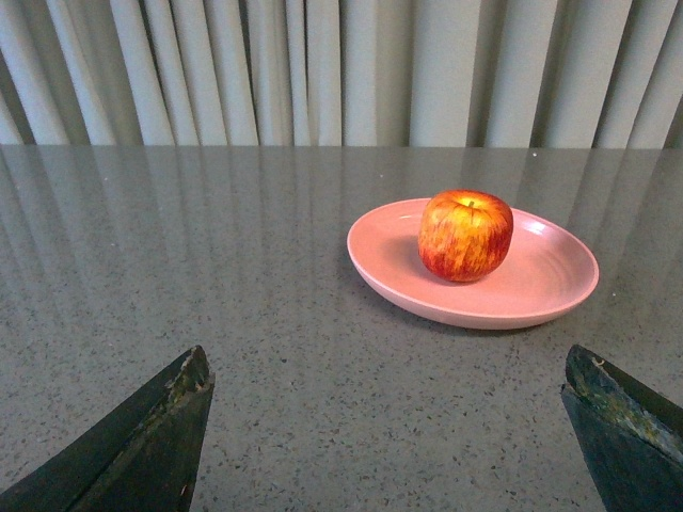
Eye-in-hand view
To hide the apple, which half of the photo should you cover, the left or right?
right

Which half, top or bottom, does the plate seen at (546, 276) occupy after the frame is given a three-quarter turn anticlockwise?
bottom

